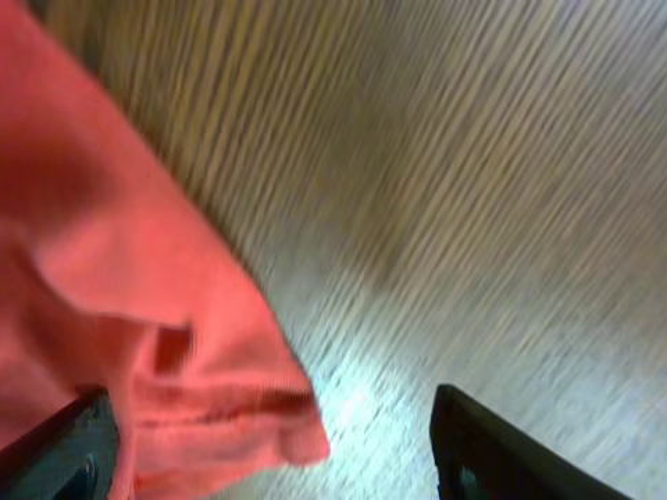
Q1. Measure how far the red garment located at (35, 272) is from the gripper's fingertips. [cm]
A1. approximately 5.8 cm

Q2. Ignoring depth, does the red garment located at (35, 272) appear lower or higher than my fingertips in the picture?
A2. higher

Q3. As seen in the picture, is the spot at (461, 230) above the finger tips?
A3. yes

